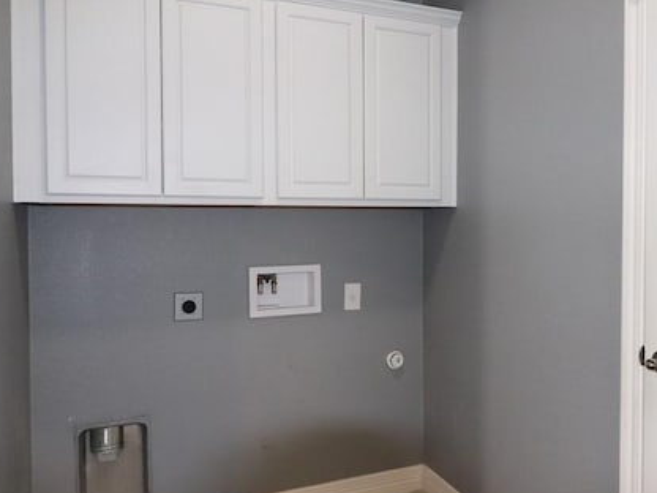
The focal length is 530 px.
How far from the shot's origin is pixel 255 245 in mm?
2438

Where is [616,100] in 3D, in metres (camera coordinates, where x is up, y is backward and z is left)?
(0.45, -1.59, -0.88)

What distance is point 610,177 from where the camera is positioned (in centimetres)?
162

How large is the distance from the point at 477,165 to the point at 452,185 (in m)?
0.17

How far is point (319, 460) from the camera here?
2572 millimetres

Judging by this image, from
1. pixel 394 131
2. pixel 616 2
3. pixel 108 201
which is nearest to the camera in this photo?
pixel 616 2

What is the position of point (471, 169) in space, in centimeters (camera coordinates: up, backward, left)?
(33, -229, -62)

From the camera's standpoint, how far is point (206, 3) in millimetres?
1985

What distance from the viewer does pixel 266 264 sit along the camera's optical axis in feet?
8.06

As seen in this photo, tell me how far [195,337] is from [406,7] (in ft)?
5.52

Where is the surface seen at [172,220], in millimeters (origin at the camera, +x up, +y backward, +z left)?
(111, -2317, 662)

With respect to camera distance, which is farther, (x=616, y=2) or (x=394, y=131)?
(x=394, y=131)

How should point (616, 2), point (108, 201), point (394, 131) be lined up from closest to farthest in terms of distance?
point (616, 2), point (108, 201), point (394, 131)

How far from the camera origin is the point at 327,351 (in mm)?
2573

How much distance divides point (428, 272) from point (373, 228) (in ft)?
1.18

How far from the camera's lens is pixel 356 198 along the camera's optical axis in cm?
223

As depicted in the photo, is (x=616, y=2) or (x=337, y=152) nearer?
(x=616, y=2)

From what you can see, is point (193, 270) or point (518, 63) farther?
point (193, 270)

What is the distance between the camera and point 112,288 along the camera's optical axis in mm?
2244

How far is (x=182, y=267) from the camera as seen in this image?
7.65ft

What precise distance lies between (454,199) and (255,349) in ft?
3.72

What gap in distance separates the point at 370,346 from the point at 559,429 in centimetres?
102

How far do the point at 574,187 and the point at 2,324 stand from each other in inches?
73.2
